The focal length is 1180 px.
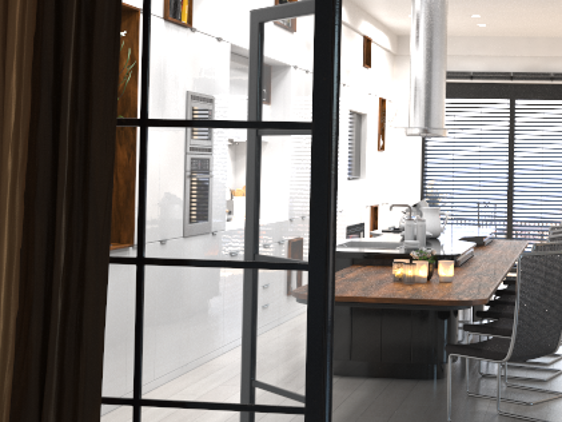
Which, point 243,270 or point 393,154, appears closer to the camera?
point 243,270

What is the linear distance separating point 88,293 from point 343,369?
4.42 meters

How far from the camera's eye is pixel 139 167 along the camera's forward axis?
4.48 metres

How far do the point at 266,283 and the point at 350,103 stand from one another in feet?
31.5

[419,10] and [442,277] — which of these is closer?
[442,277]

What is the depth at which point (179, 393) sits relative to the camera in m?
4.48

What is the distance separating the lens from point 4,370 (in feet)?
14.0

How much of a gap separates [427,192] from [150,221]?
12759 millimetres

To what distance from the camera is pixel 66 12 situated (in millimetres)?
4242

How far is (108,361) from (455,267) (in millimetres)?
3921

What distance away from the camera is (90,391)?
161 inches

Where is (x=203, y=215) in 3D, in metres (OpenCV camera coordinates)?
(-0.28, 0.02, 4.44)

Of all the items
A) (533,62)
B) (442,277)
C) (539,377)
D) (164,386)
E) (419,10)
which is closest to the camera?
(164,386)

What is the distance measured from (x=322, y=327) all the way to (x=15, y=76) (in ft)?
4.57

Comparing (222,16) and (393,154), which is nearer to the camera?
(222,16)

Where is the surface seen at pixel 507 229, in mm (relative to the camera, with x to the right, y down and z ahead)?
(3224, 263, 16642)

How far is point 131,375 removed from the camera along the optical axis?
452 cm

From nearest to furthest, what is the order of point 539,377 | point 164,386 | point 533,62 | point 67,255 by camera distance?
point 67,255
point 164,386
point 539,377
point 533,62

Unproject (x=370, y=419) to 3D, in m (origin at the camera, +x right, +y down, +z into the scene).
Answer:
(0.52, 1.21, 6.90)

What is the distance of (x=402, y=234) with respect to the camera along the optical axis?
9.46 meters

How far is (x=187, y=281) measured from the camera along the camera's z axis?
446cm

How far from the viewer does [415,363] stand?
819cm

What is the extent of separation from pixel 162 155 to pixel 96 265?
1.82 feet
